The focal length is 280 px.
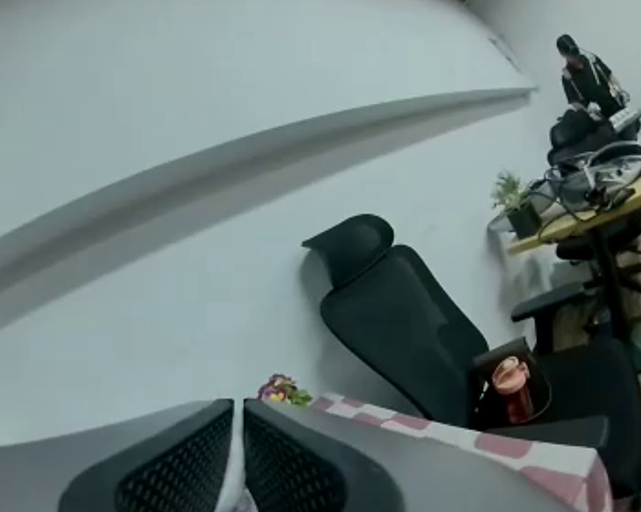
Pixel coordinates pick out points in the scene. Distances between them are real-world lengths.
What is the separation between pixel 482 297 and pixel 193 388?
123.5 centimetres

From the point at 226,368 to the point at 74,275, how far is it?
48.8cm

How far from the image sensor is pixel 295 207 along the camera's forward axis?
91.0 cm

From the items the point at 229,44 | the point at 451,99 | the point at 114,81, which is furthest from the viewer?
the point at 451,99

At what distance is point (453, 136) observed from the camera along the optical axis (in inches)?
61.83

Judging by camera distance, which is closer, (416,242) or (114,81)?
(114,81)

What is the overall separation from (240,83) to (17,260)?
859 millimetres

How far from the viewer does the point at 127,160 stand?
53.9 cm

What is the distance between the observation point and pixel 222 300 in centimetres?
71.0

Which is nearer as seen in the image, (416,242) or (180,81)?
(180,81)

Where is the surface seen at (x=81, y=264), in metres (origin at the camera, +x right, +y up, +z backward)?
(-0.621, -0.018, -0.549)

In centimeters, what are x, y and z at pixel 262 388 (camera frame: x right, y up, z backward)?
(-11.1, -28.3, -54.2)

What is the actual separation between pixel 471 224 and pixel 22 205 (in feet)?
5.577

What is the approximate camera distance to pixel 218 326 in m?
0.685

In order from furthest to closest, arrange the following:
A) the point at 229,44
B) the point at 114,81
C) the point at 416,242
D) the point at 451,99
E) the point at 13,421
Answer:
the point at 451,99 > the point at 416,242 > the point at 229,44 > the point at 114,81 > the point at 13,421

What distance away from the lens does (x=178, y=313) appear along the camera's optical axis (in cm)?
64.4

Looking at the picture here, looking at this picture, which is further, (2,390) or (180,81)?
(180,81)

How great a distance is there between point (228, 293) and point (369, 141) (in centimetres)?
89.1

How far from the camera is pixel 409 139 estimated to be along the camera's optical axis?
1.335 metres

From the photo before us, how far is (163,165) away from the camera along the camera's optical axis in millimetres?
589

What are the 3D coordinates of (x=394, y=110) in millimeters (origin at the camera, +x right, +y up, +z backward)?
(360, 653, -1222)

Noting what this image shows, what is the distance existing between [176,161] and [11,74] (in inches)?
24.02

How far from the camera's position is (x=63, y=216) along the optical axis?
0.468m
